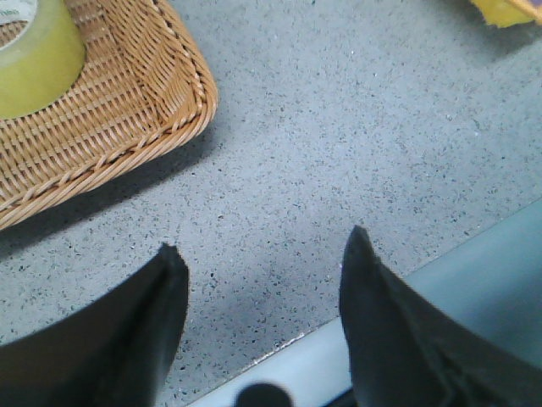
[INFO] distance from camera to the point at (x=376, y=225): 30.3 cm
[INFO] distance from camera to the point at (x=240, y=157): 32.2 cm
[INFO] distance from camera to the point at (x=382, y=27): 37.5 cm
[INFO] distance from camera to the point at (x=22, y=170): 30.0 cm
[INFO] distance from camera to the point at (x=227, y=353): 26.7 cm
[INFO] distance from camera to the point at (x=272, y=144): 32.7 cm
